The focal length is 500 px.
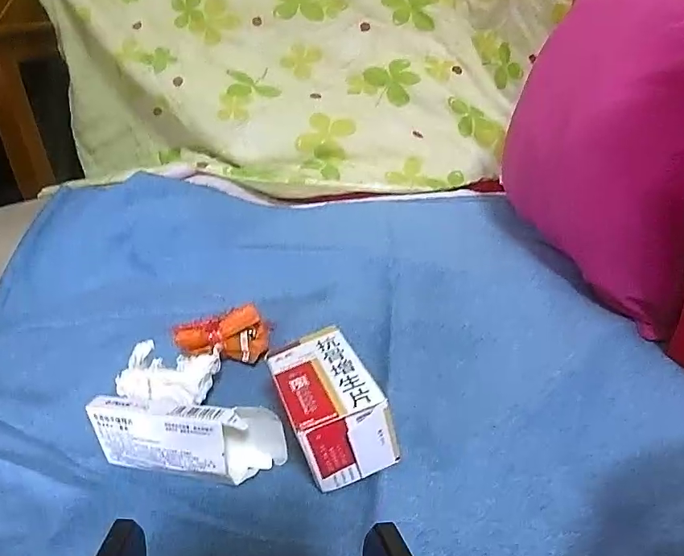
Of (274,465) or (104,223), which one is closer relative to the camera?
(274,465)

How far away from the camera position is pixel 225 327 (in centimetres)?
36.3

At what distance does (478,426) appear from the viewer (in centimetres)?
27.8

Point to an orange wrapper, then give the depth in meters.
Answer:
(226, 332), 0.361 meters

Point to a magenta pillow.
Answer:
(603, 136)

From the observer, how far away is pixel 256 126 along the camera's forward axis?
80.7 centimetres

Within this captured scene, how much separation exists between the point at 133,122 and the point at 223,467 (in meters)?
0.921

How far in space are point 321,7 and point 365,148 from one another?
31.4 centimetres

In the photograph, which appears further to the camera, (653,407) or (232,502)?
(653,407)

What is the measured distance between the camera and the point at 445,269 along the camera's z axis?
0.463 metres

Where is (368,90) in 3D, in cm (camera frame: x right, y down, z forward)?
(5.8, -33.5, 83.8)

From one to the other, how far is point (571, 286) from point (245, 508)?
1.135ft

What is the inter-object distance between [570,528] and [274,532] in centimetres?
15.6

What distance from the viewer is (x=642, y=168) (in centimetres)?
34.2

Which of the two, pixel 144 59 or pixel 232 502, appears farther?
pixel 144 59

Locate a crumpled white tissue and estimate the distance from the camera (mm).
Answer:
(166, 383), 303 mm

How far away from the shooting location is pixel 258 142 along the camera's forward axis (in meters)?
0.803

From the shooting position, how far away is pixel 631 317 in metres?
0.371

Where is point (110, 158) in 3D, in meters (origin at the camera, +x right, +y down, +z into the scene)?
(-0.493, -0.289, 1.001)

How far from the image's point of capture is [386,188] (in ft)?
2.464
